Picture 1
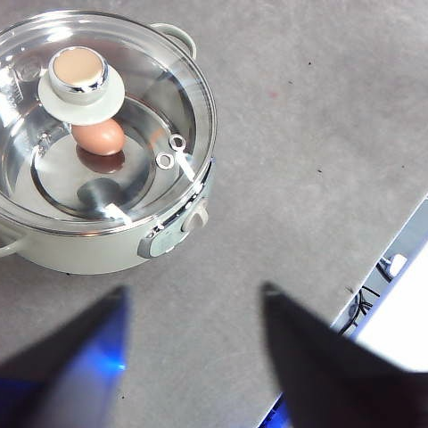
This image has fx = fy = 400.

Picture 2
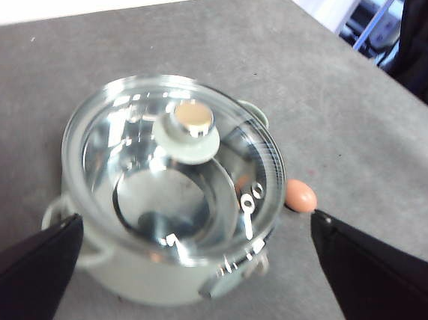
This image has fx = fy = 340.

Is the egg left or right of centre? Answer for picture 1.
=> left
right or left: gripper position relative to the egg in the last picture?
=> left
